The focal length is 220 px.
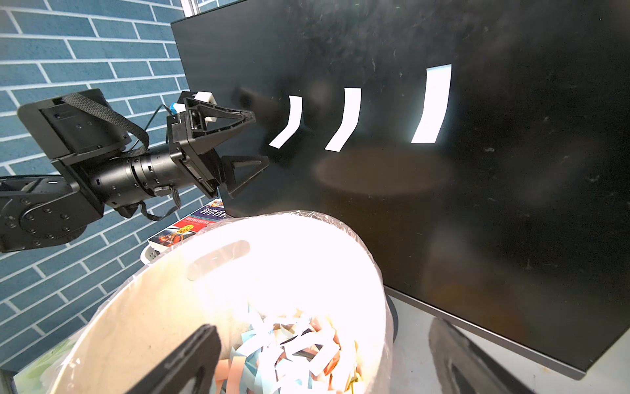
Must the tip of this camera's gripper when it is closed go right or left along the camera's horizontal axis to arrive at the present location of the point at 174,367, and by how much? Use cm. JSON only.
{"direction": "left", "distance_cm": 4.7}

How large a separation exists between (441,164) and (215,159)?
27.7cm

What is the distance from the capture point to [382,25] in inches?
8.12

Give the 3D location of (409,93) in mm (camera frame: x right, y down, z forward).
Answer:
(91, -100, 216)

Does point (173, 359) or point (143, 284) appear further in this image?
point (143, 284)

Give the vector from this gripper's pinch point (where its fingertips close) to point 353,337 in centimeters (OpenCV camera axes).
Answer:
(5.2, 12.9, 22.1)

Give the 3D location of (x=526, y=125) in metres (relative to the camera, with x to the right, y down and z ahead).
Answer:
(0.171, -0.059, 0.180)

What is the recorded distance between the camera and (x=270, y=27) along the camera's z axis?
0.270m

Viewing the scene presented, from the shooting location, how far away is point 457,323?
294 millimetres

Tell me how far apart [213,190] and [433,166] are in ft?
0.903

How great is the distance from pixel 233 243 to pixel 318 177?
0.153 meters

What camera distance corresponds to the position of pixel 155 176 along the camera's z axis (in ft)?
0.887

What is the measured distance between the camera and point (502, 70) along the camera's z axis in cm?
17.5

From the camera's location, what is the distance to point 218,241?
1.015 feet

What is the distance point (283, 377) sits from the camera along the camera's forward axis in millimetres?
298

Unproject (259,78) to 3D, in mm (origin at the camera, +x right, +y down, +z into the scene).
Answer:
(-81, -162, 311)

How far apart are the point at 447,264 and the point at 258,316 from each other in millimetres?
294

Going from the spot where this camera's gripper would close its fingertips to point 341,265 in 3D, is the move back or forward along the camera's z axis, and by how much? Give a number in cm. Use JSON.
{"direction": "forward", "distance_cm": 19.3}

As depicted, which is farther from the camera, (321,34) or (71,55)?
(71,55)

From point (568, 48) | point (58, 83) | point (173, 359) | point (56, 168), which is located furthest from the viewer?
point (58, 83)

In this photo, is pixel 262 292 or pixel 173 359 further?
pixel 262 292

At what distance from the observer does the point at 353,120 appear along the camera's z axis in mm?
259

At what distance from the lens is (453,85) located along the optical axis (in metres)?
0.195

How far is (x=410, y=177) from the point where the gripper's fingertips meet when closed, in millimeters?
202

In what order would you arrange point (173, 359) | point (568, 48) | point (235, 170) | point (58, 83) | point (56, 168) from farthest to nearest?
point (58, 83) → point (235, 170) → point (56, 168) → point (568, 48) → point (173, 359)

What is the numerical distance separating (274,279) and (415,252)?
216 millimetres

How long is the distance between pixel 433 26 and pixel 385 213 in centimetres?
18.3
